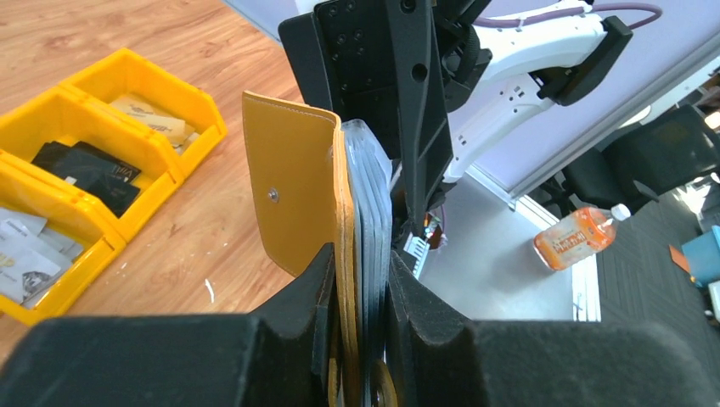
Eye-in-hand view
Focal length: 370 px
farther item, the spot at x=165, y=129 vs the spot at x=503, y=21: spot at x=165, y=129
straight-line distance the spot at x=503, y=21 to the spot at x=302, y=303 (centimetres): 37.7
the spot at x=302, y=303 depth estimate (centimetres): 8.9
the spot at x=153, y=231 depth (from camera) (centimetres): 49.0
